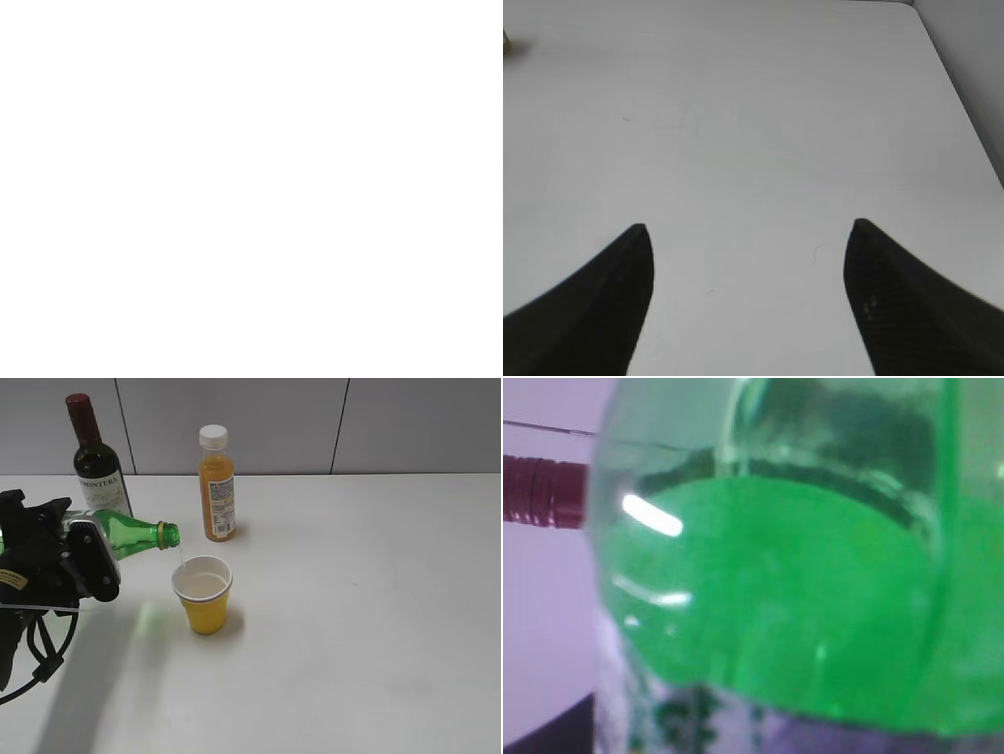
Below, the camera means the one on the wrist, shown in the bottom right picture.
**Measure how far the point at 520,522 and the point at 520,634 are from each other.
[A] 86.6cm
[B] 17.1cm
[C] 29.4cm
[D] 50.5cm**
[C] 29.4cm

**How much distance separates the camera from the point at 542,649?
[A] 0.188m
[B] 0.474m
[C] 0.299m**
[B] 0.474m

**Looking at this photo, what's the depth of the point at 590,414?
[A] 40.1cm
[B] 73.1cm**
[A] 40.1cm

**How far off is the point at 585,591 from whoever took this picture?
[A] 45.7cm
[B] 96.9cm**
[A] 45.7cm

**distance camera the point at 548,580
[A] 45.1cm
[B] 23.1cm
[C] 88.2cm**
[A] 45.1cm

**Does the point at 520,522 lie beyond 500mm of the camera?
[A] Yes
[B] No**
[B] No

